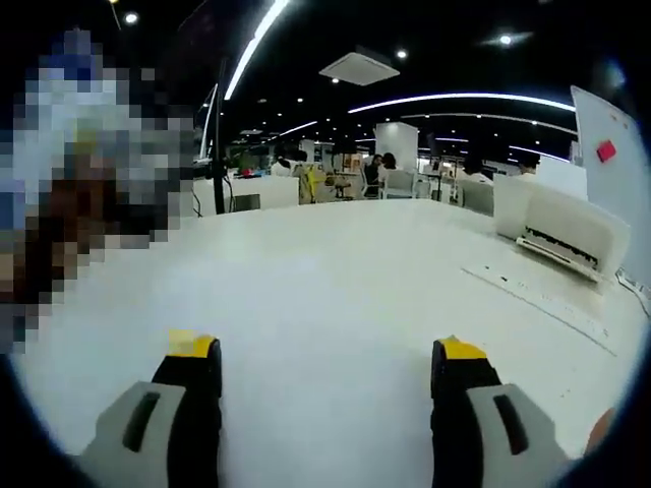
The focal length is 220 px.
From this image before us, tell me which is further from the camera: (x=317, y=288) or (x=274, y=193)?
(x=274, y=193)

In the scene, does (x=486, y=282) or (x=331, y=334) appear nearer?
(x=331, y=334)

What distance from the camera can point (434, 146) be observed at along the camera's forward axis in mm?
2794

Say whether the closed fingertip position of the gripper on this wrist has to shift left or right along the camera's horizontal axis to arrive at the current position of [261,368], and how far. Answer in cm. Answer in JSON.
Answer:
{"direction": "left", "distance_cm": 5.0}

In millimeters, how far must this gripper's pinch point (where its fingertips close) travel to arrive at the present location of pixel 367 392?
42

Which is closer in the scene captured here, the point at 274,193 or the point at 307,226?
the point at 307,226

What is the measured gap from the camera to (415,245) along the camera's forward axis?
1.033 feet

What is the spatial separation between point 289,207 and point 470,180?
2.068 m

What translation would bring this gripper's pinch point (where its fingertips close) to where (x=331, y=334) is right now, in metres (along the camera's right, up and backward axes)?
(-0.008, -0.006, -0.013)

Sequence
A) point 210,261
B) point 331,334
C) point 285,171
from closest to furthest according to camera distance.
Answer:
point 331,334
point 210,261
point 285,171

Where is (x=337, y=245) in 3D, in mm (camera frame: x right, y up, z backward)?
(16, 1, -306)

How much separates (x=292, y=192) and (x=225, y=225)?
1603 mm

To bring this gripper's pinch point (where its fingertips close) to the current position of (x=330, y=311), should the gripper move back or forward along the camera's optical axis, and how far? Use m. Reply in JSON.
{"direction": "forward", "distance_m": 0.038}

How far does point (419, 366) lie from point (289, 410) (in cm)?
8.2

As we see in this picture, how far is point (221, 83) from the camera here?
451mm

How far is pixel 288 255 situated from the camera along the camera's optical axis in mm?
265

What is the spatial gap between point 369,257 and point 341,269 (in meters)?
0.051

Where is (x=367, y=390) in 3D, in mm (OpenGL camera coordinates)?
(23, -79, -97)

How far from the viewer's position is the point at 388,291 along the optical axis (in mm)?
194

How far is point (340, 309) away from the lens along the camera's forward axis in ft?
0.553

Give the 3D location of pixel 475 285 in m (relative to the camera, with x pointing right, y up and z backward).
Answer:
(0.170, -0.044, -0.198)

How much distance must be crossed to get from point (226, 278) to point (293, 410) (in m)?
0.159

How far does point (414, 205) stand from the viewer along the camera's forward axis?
2.235 feet

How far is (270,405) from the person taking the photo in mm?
86

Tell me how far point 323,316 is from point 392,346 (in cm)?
5.7

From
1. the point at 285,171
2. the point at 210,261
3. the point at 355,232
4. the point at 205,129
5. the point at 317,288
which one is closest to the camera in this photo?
the point at 317,288

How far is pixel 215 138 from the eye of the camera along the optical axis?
1.889ft
